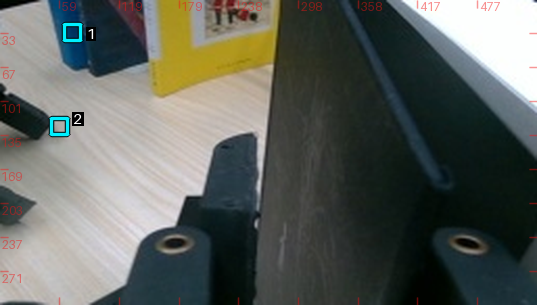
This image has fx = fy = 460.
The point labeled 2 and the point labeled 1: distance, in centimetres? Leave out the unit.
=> 11.1
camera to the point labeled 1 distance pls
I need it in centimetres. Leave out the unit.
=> 44.1
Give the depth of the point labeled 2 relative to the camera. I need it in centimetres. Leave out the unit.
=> 38.8
